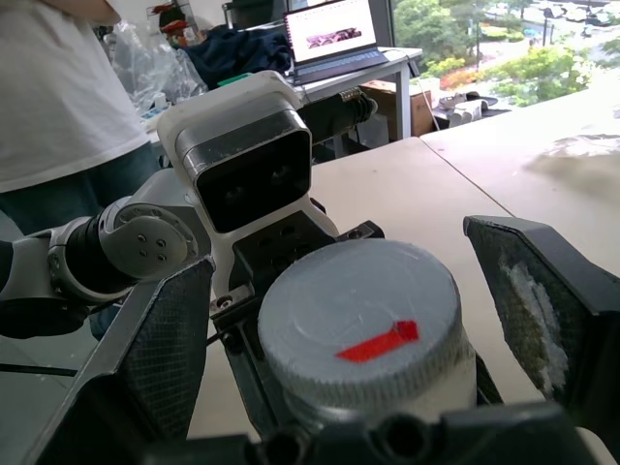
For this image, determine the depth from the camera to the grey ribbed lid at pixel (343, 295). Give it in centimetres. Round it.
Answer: The camera sees the grey ribbed lid at pixel (343, 295) at a depth of 9 centimetres.
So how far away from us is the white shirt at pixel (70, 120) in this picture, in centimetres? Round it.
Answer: Seen from the camera, the white shirt at pixel (70, 120) lies at a depth of 87 centimetres.
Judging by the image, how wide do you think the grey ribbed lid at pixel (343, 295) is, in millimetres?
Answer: For the grey ribbed lid at pixel (343, 295), the width is 46 millimetres.
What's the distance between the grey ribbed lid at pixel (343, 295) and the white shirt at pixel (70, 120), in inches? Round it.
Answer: Straight-line distance, the grey ribbed lid at pixel (343, 295) to the white shirt at pixel (70, 120): 39 inches.
